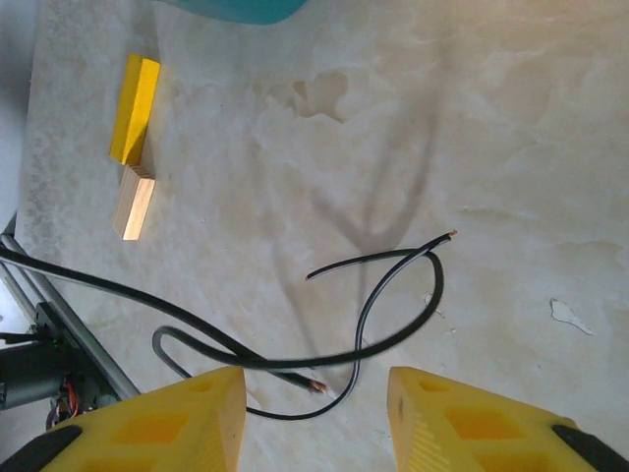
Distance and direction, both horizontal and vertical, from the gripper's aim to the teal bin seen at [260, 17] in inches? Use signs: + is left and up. [+1.2, +3.6]
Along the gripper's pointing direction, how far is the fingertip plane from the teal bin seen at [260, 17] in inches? 7.3
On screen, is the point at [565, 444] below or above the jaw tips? below
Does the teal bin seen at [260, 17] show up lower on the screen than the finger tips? no
